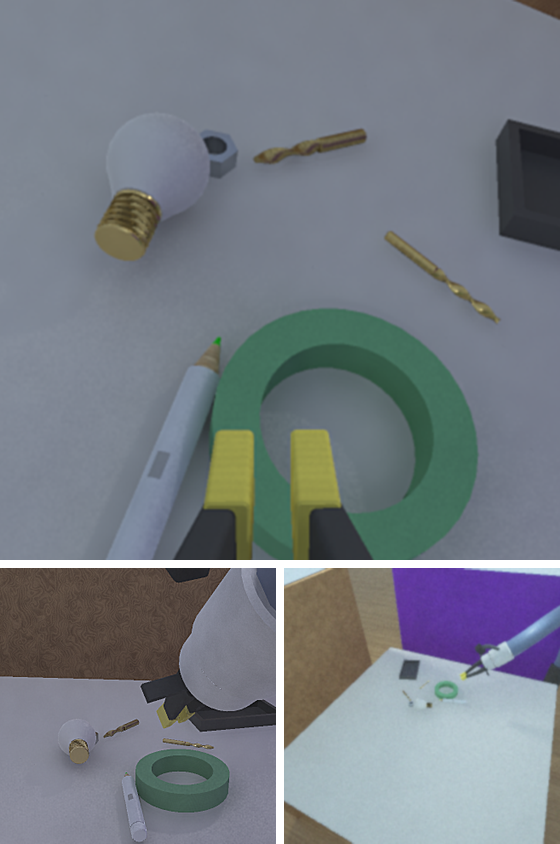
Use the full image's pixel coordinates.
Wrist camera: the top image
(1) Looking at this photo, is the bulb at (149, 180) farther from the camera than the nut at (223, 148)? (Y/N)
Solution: N
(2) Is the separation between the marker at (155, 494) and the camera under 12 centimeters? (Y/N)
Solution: N
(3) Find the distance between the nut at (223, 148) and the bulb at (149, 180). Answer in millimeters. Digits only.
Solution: 85
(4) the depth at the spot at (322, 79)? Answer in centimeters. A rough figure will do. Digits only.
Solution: 44
